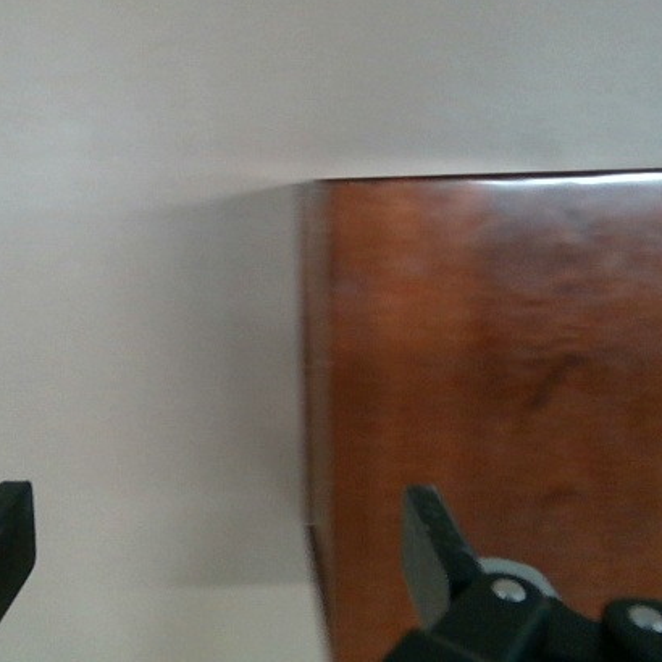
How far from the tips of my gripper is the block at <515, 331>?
Around 28.5 centimeters to the block at <515, 331>.

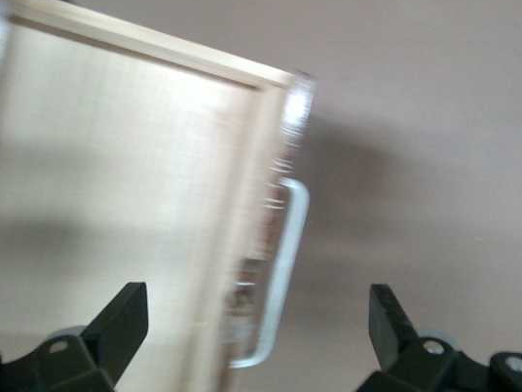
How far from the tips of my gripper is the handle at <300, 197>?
Around 29.9 centimeters to the handle at <300, 197>.

